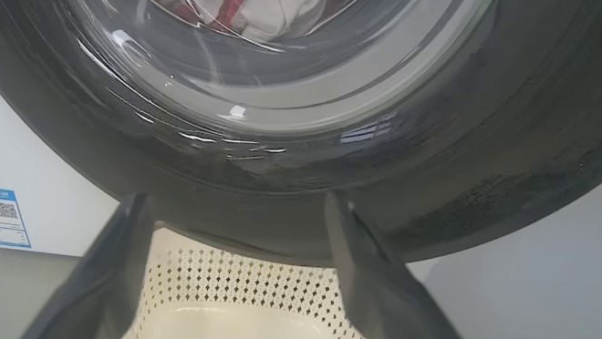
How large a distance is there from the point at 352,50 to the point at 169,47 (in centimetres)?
16.0

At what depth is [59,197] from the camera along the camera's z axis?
1.556 feet

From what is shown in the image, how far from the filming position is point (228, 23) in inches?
17.73

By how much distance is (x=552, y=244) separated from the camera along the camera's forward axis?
830mm

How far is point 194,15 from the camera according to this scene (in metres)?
0.44

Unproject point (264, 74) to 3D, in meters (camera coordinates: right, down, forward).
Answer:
(-0.033, -0.086, 0.404)

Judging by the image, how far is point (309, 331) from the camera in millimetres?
578

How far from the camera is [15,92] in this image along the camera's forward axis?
0.34m

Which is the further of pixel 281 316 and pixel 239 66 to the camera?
pixel 281 316

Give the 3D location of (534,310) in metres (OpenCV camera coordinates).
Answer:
(0.346, 0.211, 0.708)

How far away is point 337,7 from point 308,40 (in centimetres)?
3.9

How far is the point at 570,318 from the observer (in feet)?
2.33

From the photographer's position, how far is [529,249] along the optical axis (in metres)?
0.81

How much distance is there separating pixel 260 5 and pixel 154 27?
11.0cm

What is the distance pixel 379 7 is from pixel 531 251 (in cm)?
59.2

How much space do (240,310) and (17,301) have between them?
282mm

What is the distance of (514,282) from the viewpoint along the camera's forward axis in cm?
74.1

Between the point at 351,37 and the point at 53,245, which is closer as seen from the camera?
the point at 351,37

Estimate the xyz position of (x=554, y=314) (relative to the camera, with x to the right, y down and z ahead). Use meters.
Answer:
(0.374, 0.217, 0.709)

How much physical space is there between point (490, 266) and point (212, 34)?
580 millimetres

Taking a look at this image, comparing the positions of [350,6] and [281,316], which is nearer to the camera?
[350,6]
